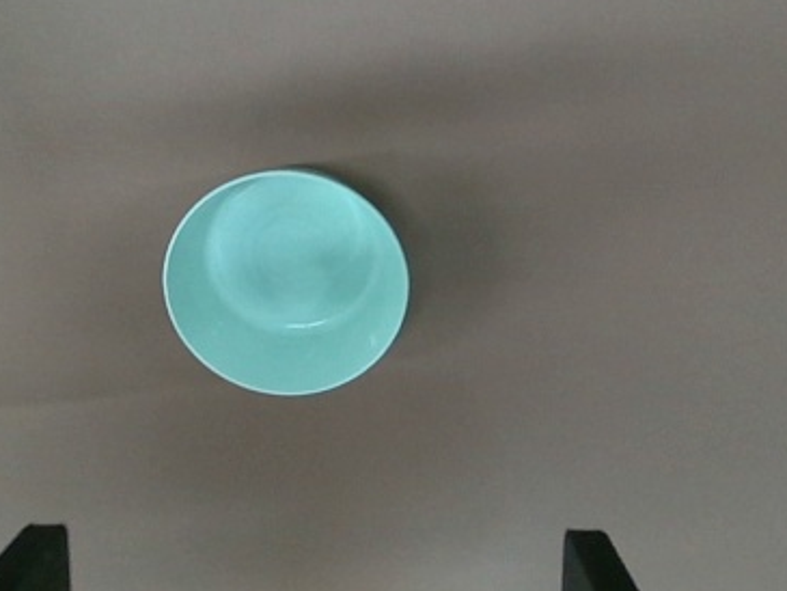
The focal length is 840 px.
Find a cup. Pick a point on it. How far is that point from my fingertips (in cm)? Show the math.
Where the fingertips would meet: pixel (320, 543), depth ≈ 16.4 cm
Cup: pixel (287, 272), depth ≈ 45.8 cm
Forward = object depth - fingertip depth = 45.8 - 16.4 = 29.4 cm
Right of the fingertips ≈ -3.6 cm
Down from the fingertips ≈ -3.7 cm
Straight-line distance = √(forward² + right² + down²) = √(29.4² + (-3.6)² + (-3.7)²) = 29.8 cm
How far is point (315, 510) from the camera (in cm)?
51.6
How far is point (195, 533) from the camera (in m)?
0.523
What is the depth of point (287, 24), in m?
0.408
